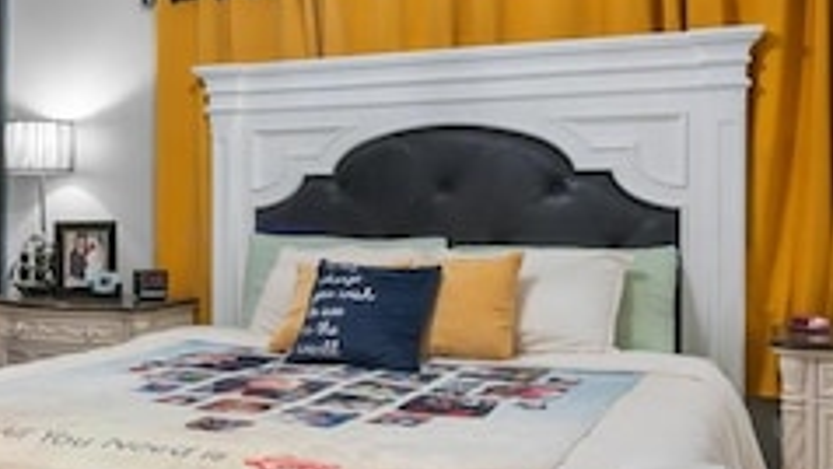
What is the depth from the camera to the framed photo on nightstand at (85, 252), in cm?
439.1
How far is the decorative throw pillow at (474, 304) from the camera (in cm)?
300.6
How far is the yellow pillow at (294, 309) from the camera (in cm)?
321.9
